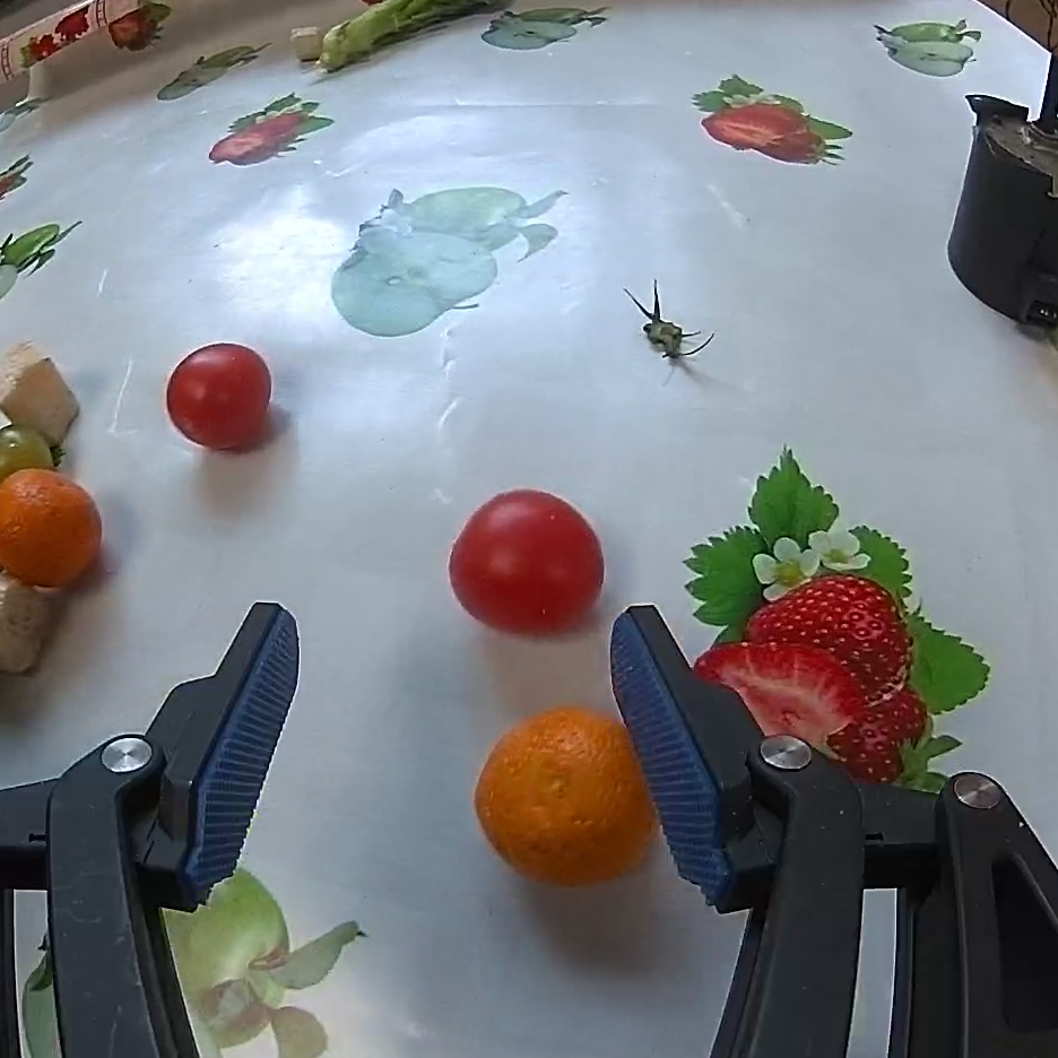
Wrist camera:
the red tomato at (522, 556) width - 1.3 inches.
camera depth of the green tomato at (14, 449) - 7.8 inches.
